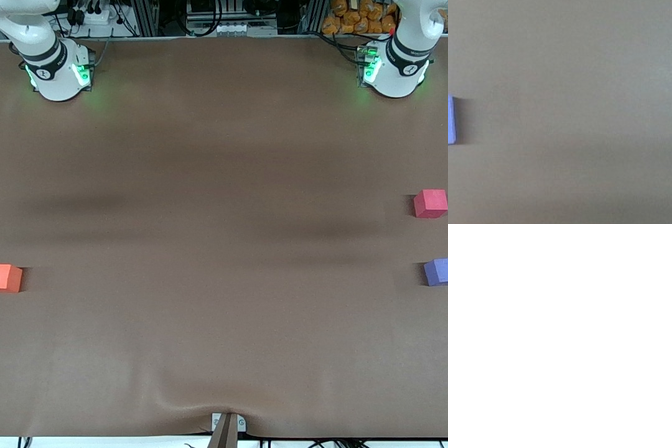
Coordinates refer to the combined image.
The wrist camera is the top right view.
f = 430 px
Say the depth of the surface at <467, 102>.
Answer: 562mm
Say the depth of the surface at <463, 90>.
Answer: 560mm
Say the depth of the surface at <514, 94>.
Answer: 573mm
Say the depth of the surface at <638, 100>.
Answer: 605mm
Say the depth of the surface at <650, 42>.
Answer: 606mm
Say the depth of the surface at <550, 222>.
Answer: 586mm
